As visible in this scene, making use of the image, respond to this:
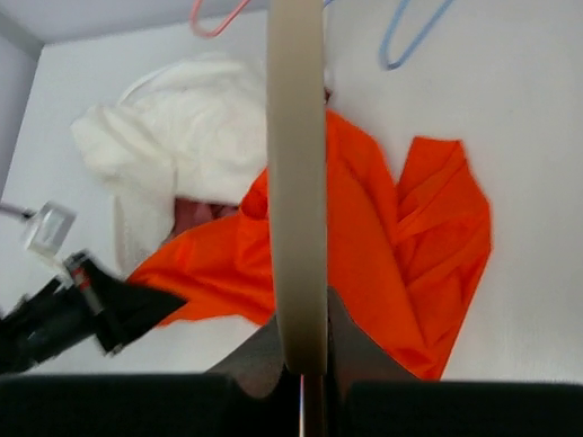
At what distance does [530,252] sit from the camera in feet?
1.728

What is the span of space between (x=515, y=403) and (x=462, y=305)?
1.729ft

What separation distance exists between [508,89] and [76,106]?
783mm

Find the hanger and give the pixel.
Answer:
[212, 33]

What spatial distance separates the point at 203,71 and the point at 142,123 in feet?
0.362

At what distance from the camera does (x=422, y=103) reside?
63.2 cm

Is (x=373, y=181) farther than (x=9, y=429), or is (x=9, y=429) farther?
(x=373, y=181)

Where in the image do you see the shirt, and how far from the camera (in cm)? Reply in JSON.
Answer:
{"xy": [405, 234], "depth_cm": 55.2}

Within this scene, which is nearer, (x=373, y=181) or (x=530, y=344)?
(x=530, y=344)

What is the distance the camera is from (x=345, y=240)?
1.793ft

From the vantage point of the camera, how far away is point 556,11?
0.599 metres

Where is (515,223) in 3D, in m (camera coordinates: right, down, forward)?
(0.285, 0.006, 0.542)

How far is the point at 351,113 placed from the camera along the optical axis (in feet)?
2.195

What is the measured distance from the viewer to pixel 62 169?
861 mm

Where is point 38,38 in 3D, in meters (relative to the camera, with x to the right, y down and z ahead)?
(-0.530, -0.378, 0.971)

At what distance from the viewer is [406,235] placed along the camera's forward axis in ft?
1.810

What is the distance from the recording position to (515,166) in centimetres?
56.1

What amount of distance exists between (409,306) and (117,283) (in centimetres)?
32.4

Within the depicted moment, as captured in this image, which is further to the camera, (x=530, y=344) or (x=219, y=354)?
(x=219, y=354)
